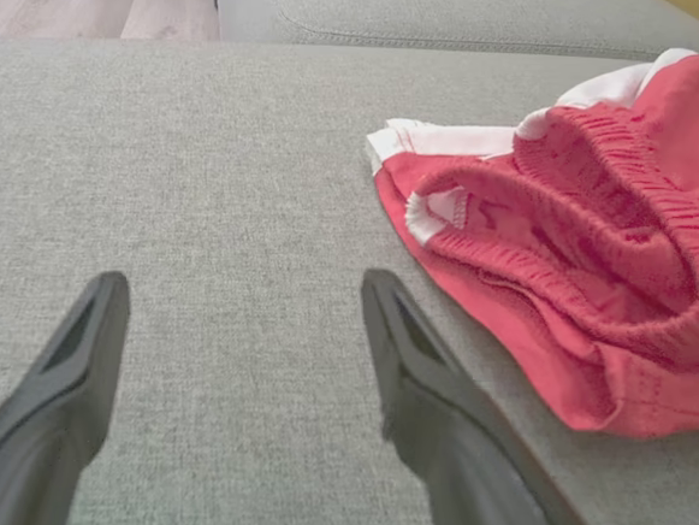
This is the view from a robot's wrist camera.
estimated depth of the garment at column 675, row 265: 18cm
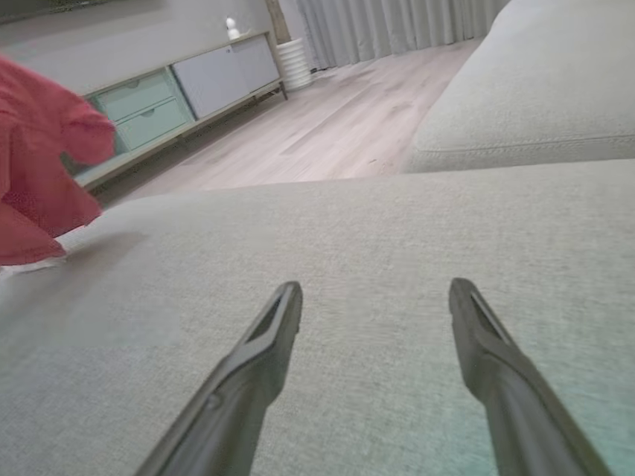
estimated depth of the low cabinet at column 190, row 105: 231cm
